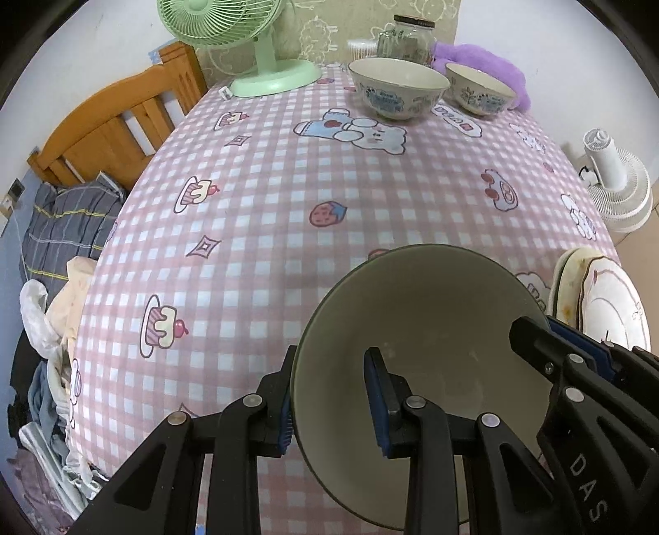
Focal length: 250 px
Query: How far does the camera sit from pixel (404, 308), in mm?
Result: The camera is 127 mm from pixel (404, 308).
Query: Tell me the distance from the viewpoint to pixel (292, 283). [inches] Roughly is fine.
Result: 7 in from the camera.
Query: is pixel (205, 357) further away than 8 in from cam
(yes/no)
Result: no
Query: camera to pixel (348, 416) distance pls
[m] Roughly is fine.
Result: About 0.11 m from the camera.
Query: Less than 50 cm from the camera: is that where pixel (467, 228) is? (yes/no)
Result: yes
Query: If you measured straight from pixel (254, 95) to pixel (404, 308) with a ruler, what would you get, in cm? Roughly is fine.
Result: About 42 cm apart.
